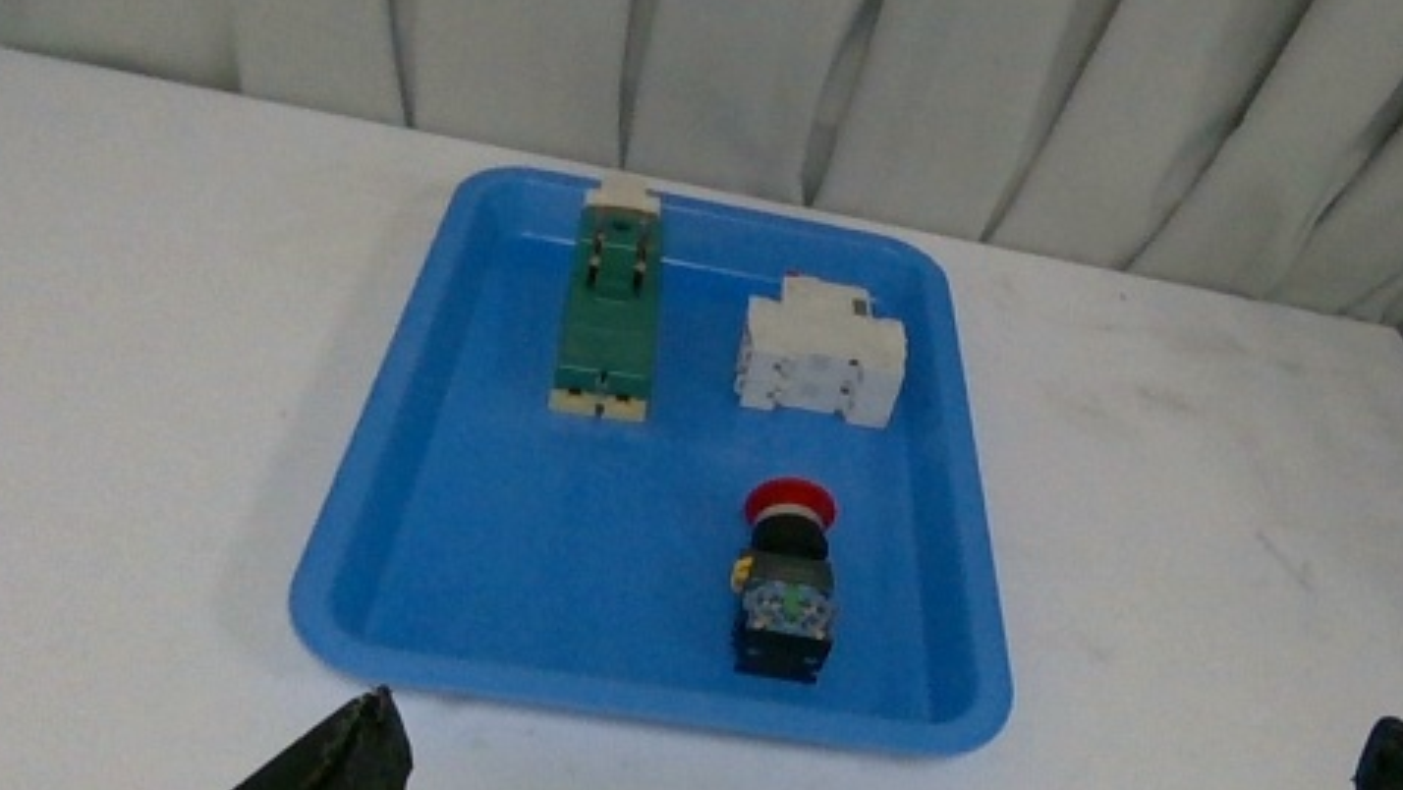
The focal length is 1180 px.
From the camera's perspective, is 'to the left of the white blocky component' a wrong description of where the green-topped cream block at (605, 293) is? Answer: No.
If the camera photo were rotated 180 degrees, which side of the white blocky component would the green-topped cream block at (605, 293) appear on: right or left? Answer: Right.
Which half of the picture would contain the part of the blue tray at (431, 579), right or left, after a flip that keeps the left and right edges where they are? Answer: Left.
